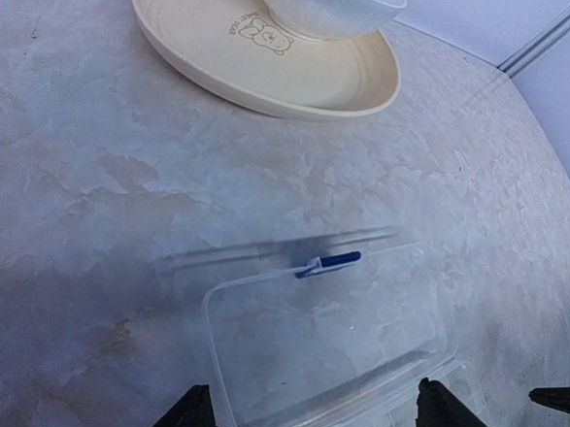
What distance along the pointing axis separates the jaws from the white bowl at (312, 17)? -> 17.4 cm
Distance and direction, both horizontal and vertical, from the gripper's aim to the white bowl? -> 0.0 cm left / 12.7 cm up
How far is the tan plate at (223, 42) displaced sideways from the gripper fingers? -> 5.7 cm left
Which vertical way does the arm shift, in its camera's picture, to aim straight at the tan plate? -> Up
